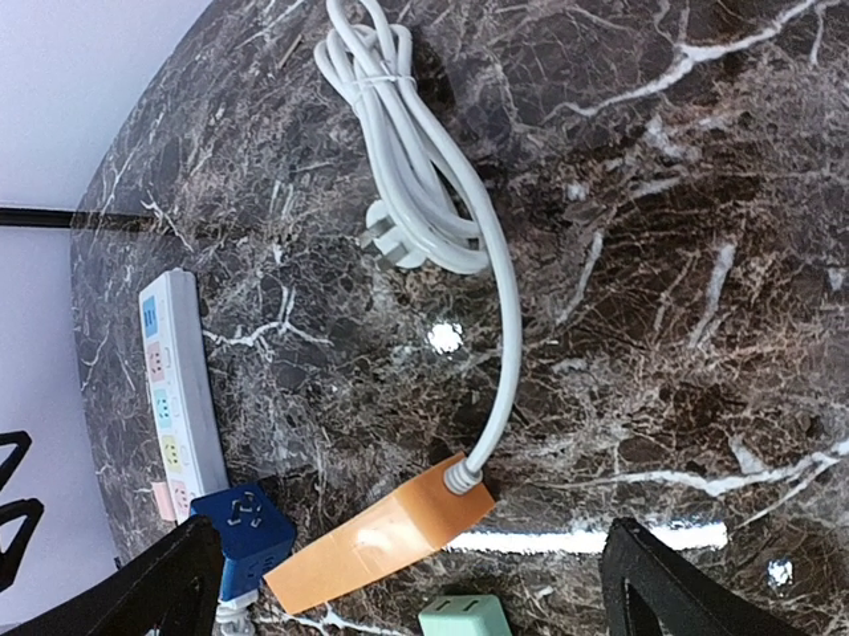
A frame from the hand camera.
Query: Can you tell if the cube @ (453, 615) is to the right of your hand?
Result: Yes.
Query: Is the gripper to the left or right of the white power strip @ (178, 380) in the image?
Result: Right.
Query: Is the cube @ (453, 615) down or up from the white power strip @ (178, 380), going by the image?
Result: Down.
Query: Toward which side of the frame must the cube @ (453, 615) be moved to get to the blue plug @ (258, 535)? Say left or right.
Result: Left.
Query: To get to the blue plug @ (258, 535), does the white power strip @ (178, 380) need to travel up or down in the frame?
Result: Down.
Query: Camera-relative depth: does the white power strip @ (178, 380) move closer or farther to get to the cube @ (453, 615)?
Result: Closer.
